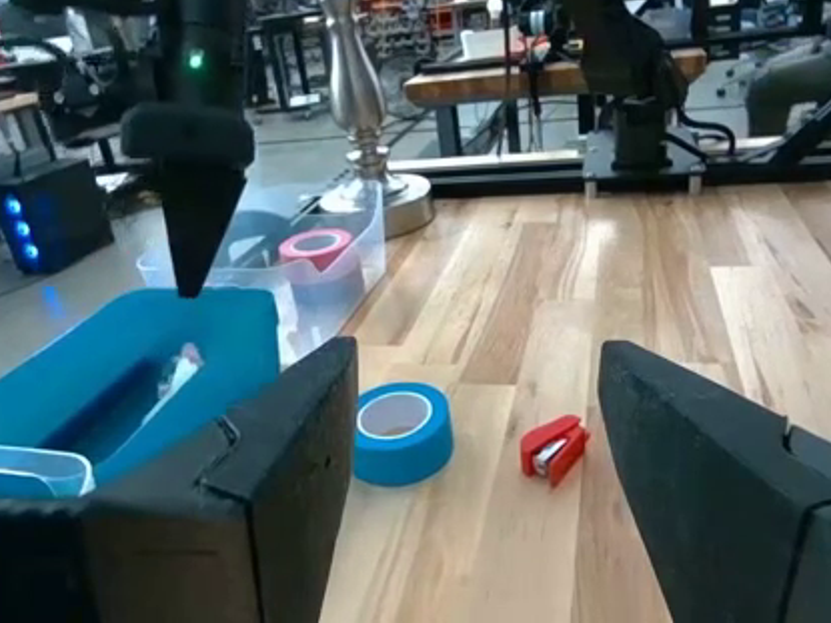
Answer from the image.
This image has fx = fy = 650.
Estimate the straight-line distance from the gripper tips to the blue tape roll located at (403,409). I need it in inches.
The gap between the jaw tips and the blue tape roll located at (403,409) is about 11.0 in.

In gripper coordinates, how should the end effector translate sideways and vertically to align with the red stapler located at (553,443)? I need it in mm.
The sideways and vertical offset from the gripper's axis to the red stapler located at (553,443) is 59 mm to the right and 153 mm down.

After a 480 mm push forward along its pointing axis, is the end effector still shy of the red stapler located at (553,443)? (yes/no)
no

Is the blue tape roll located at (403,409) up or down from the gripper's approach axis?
To aim directly at the blue tape roll located at (403,409), the end effector must shift, in its own frame, down.

